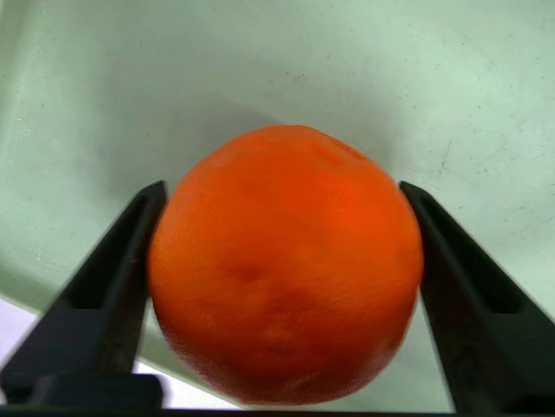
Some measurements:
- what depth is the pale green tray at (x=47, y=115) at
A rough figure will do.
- around 13 cm
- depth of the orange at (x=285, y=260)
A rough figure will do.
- around 7 cm
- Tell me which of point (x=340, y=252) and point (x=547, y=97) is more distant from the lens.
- point (x=547, y=97)
